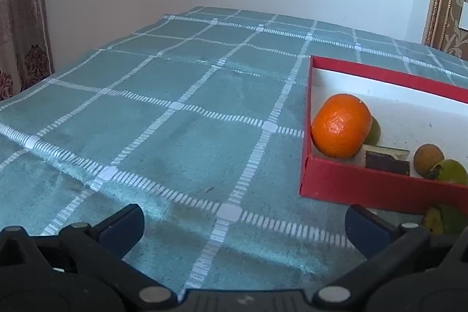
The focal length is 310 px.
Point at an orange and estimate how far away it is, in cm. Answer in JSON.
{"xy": [340, 127], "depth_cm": 18.1}
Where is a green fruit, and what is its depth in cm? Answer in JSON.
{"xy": [450, 171], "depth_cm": 17.6}
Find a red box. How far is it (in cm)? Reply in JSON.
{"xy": [457, 110], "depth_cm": 31.1}
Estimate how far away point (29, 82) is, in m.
0.867
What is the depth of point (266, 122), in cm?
26.9
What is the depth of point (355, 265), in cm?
15.0
